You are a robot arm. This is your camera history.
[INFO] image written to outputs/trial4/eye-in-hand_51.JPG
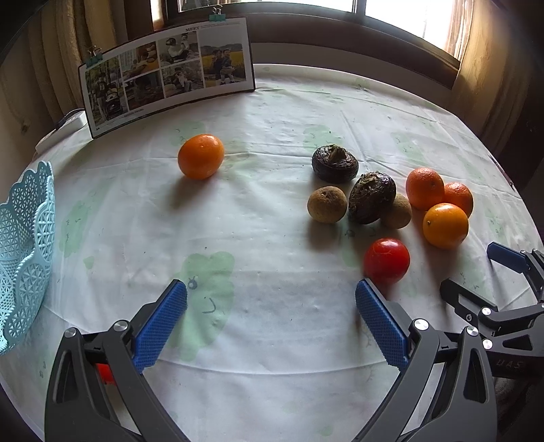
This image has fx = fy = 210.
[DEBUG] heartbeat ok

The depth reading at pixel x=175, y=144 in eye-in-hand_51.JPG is 0.204 metres.
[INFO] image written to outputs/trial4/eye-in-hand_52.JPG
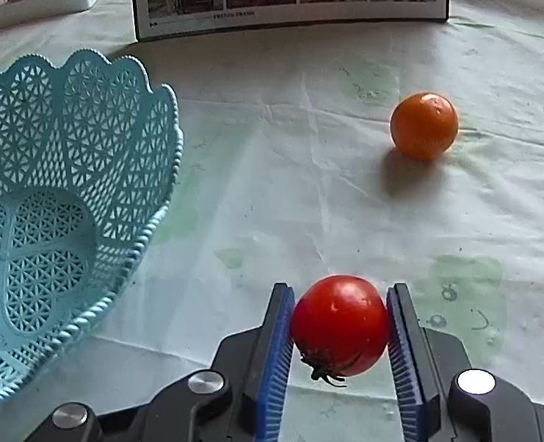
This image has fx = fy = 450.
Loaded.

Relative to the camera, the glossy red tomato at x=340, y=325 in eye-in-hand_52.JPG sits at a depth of 0.107 metres.
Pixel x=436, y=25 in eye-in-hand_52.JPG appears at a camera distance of 0.375 metres.
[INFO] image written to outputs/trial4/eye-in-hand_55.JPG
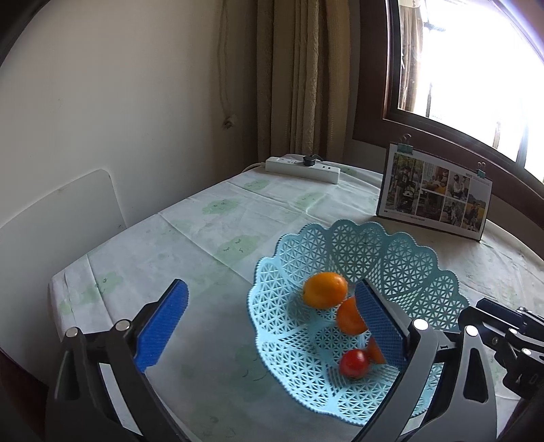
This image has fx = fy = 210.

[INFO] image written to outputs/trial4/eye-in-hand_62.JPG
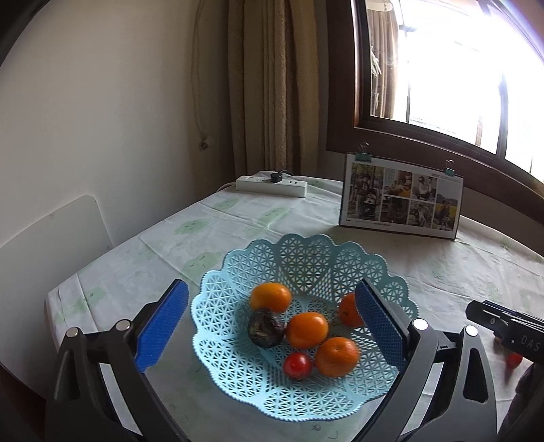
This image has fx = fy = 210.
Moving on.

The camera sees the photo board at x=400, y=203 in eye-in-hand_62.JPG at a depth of 0.359 metres.
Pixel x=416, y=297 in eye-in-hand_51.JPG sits 0.112 metres from the camera.
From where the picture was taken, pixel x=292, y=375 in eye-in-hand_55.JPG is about 0.121 metres away.
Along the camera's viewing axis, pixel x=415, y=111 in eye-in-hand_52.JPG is 0.229 metres out.
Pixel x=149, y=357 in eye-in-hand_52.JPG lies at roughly 0.172 metres from the camera.
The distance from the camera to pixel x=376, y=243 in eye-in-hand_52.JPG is 0.205 metres.
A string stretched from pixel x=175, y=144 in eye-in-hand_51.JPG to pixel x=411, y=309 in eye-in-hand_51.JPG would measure 0.265 metres.
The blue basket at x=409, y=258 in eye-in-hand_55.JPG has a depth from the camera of 0.210 metres.
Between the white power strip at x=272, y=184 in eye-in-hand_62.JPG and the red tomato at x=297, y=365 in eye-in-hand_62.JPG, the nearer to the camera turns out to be the red tomato.
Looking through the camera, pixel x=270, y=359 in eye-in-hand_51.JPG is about 0.095 metres away.
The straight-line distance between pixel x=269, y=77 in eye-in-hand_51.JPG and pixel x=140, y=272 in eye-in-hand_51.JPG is 0.394 metres.
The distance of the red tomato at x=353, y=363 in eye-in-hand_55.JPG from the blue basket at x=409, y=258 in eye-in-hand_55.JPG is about 0.146 metres.
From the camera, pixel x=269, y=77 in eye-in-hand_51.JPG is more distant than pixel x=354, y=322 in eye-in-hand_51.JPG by 0.230 metres.
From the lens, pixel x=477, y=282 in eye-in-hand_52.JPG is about 0.185 metres away.
